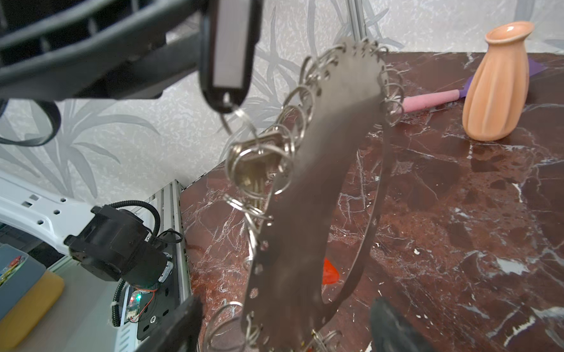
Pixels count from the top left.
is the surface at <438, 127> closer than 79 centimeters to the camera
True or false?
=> True
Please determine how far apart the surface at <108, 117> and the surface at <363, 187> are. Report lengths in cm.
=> 61.2 centimeters
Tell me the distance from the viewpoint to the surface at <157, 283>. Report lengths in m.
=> 0.374 meters
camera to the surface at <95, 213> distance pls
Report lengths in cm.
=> 31.3 centimeters
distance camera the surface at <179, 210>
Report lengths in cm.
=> 53.8 centimeters
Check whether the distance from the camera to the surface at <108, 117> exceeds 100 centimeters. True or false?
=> False
